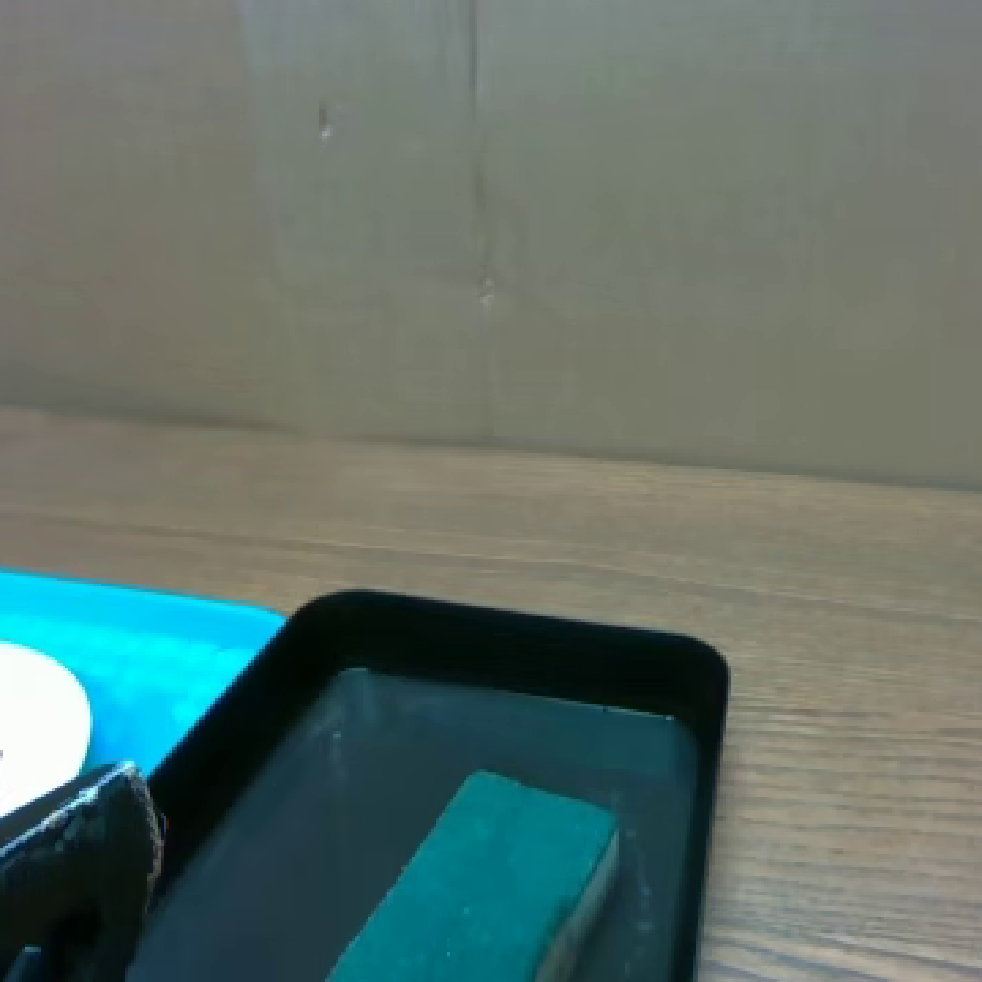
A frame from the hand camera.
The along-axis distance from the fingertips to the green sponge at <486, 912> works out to 11.3cm.
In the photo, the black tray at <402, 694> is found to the left of the gripper.
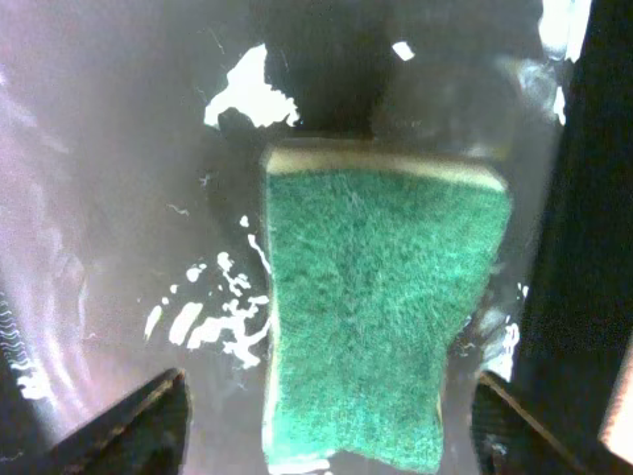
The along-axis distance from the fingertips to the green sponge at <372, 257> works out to 1.9cm.
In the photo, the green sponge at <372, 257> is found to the right of the gripper.
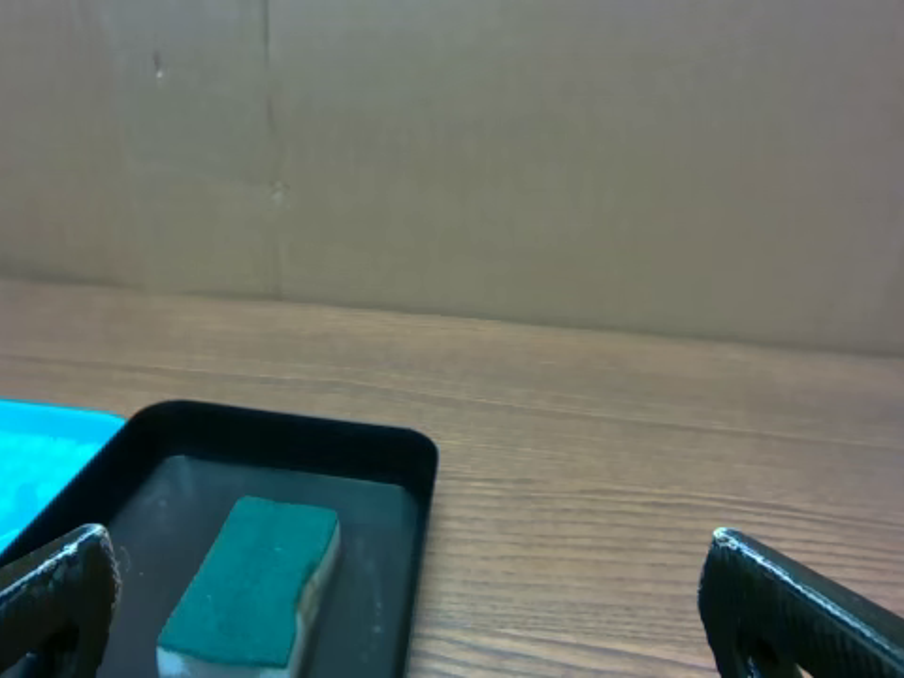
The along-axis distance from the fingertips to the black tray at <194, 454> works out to 25.5cm.
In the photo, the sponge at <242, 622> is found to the left of the gripper.
